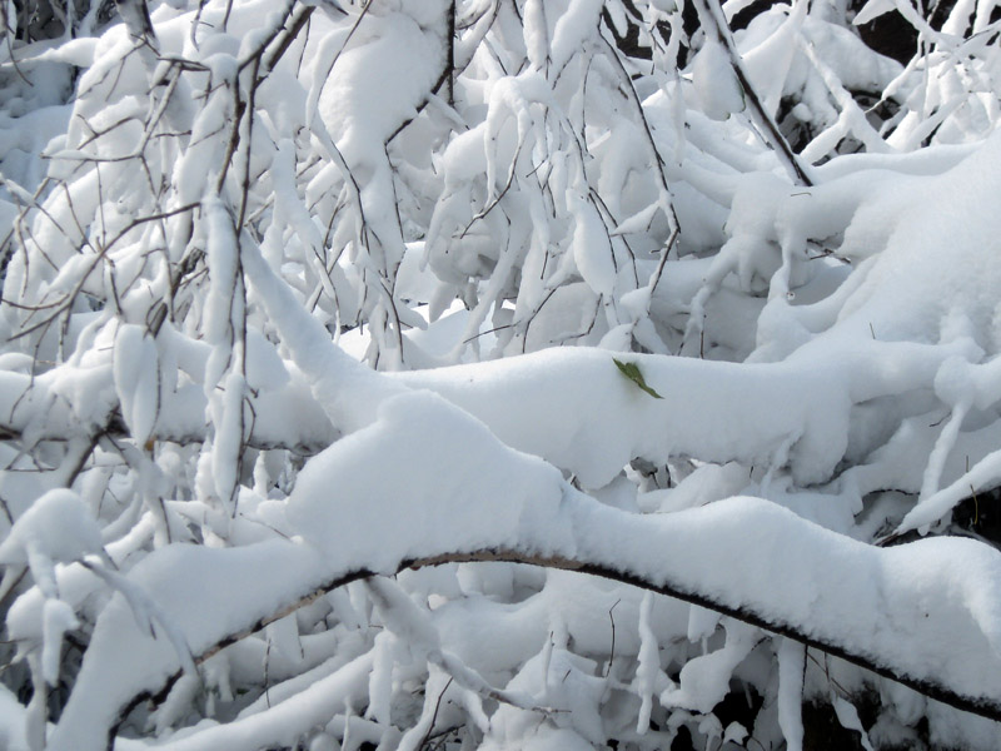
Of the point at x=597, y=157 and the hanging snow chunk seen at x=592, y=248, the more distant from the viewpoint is the point at x=597, y=157.
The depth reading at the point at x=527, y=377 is 1.53m.
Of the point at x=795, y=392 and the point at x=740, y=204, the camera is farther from the point at x=740, y=204.
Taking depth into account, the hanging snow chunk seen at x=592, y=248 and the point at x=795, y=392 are 0.30m apart.
